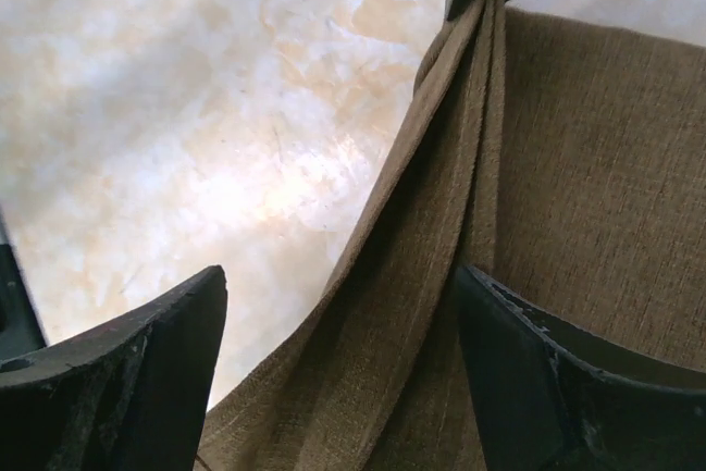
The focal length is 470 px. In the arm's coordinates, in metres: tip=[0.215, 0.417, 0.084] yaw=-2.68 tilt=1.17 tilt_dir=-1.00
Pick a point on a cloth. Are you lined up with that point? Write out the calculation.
Cloth: at (597, 172)
Where the gripper would land if it went straight down: (363, 290)
Error right in the picture ≈ 0.092 m
Error up in the picture ≈ 0.046 m
Picture right, in the arm's axes = (cos(yaw), sin(yaw)) = (cos(-2.68), sin(-2.68)) = (-0.895, -0.445)
Picture up, in the arm's axes = (-sin(yaw), cos(yaw)) = (0.445, -0.895)
Move = error right × picture right + error up × picture up = 0.092 × (-0.895, -0.445) + 0.046 × (0.445, -0.895) = (-0.062, -0.082) m
New position = tip + move = (0.215, 0.417) + (-0.062, -0.082) = (0.153, 0.335) m
Length of the move = √((-0.062)² + (-0.082)²) = 0.103 m
Lined up (within 0.02 m)? 0.103 ≥ 0.02, so no
